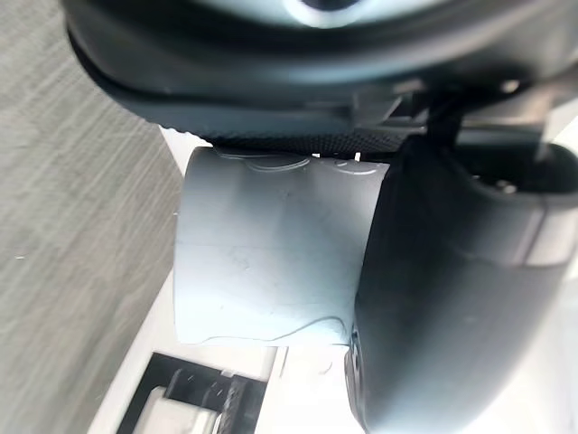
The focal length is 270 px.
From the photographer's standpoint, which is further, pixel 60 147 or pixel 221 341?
pixel 60 147

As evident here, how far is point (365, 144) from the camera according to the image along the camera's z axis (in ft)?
0.254

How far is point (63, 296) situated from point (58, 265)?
0.381ft

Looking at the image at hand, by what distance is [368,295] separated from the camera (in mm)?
66

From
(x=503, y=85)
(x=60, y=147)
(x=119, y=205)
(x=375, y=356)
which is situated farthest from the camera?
(x=119, y=205)

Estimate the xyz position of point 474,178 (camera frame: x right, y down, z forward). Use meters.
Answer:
(0.027, -0.008, 0.042)

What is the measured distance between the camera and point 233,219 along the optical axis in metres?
0.074

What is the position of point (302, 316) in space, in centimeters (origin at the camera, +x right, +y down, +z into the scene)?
(0.1, 2.4, 7.5)

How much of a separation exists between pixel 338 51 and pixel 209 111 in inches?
1.11

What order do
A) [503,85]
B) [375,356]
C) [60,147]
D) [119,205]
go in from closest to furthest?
[503,85] → [375,356] → [60,147] → [119,205]

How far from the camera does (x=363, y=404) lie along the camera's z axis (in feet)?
0.230

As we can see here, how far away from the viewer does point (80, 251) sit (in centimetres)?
84.7

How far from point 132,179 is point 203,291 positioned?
1055 millimetres

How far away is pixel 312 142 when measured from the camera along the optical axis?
0.250 ft

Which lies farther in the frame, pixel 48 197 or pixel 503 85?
pixel 48 197

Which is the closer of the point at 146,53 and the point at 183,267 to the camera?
the point at 146,53

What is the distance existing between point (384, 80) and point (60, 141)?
0.925 meters

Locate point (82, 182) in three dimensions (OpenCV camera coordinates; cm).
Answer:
(-63.2, -14.1, 78.0)

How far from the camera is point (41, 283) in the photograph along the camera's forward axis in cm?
76.0

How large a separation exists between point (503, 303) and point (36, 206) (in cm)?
95.5

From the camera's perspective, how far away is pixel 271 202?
7.5 cm

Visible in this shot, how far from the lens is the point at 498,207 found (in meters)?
0.039
